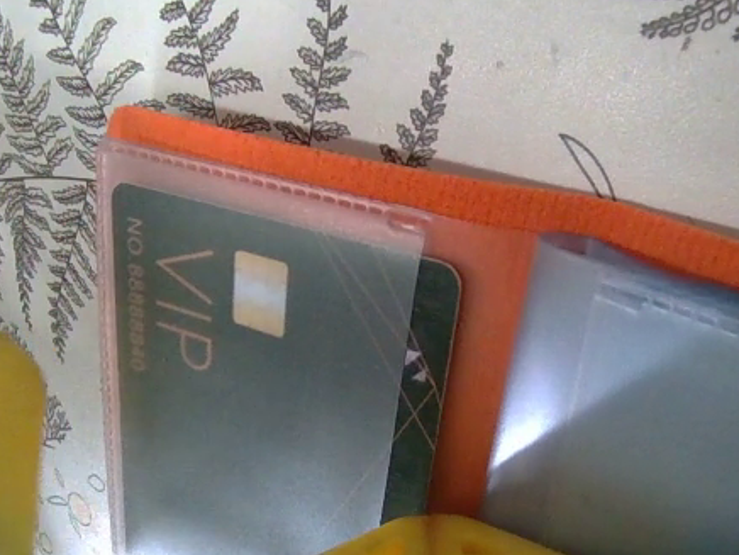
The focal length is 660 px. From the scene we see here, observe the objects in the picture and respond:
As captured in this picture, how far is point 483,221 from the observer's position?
0.079 metres

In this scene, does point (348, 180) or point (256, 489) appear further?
point (256, 489)

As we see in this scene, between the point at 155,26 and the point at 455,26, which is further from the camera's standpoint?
the point at 155,26

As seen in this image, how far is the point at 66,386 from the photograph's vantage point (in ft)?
0.515

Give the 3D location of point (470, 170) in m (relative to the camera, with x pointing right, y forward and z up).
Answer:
(0.013, 0.086, 0.014)

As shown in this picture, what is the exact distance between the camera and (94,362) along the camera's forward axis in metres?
0.148

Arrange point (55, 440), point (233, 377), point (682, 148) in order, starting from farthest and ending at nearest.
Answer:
point (55, 440)
point (233, 377)
point (682, 148)

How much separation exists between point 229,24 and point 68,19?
0.137 ft

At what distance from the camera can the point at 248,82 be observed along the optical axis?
0.344 feet

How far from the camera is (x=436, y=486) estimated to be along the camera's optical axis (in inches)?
3.60

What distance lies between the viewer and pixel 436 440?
8.9 centimetres

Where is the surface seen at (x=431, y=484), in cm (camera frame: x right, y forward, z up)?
(0.9, 9.2, -2.9)

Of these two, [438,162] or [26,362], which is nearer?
[438,162]

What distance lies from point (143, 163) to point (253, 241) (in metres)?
0.023

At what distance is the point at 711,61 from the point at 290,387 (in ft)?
0.231

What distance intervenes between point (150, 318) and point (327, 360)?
43 mm

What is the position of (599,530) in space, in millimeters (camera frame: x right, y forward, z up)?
(28, 77, -30)

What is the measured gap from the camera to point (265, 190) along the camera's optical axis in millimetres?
93

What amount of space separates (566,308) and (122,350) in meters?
0.091

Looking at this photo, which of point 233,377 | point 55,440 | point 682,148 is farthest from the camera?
point 55,440

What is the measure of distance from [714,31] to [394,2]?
1.57 inches

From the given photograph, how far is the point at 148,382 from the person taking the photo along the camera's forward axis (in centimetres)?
12.9

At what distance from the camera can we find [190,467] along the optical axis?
0.126m
